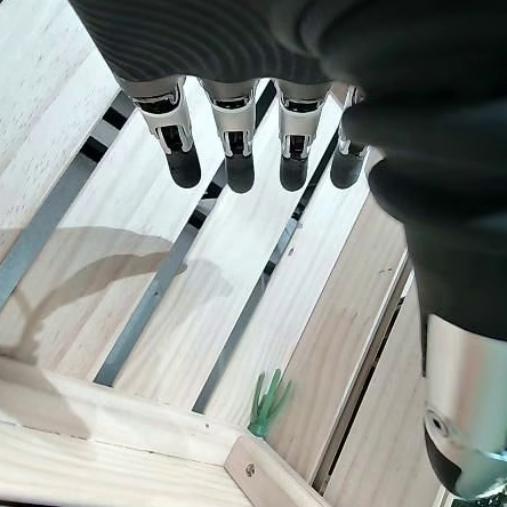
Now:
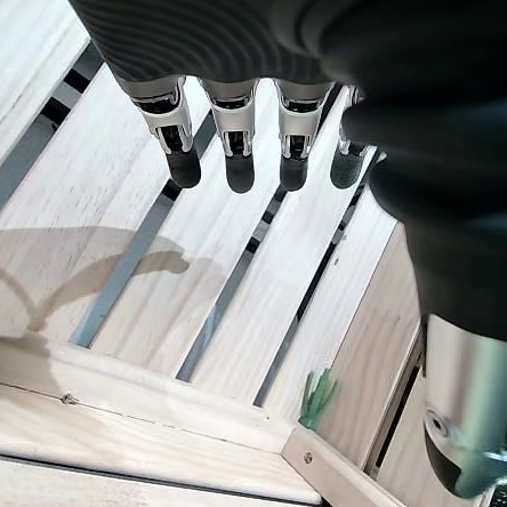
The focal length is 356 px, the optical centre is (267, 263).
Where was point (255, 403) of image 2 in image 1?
[194, 409]
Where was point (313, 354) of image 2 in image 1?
[264, 353]
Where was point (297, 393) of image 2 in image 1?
[246, 396]
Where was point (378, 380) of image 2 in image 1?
[333, 383]
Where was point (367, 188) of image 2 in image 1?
[324, 173]
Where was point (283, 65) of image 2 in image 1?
on the gripper
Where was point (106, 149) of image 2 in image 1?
[0, 111]
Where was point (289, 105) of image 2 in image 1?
on the gripper
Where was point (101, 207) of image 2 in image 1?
out of view
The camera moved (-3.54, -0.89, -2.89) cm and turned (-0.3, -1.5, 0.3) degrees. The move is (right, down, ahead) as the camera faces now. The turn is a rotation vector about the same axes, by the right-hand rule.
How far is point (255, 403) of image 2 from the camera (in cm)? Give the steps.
In image 1: (194, 409)
Lens distortion: small
Without the rotation = (194, 409) rotated by (0.3, 1.5, -0.3) degrees = (205, 406)
Disparity in x = 205 - 255 = -50 px
Pixels from centre = 205 - 267 = -62 px
Depth = (focal length × move right - pixels from centre × move ahead) / disparity = (356 × (-3.54) - (-62) × (-2.89)) / (-50) = (-1260.24 - 179.18) / (-50) = -1439.42 / (-50) = 28.8 cm
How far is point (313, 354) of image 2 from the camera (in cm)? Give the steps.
In image 1: (264, 353)
Lens distortion: small
Without the rotation = (264, 353) rotated by (0.3, 1.5, -0.3) degrees = (274, 351)
Disparity in x = 274 - 313 = -39 px
Pixels from centre = 274 - 267 = 7 px
Depth = (focal length × move right - pixels from centre × move ahead) / disparity = (356 × (-3.54) - 7 × (-2.89)) / (-39) = (-1260.24 - (-20.23)) / (-39) = -1240.01 / (-39) = 31.8 cm
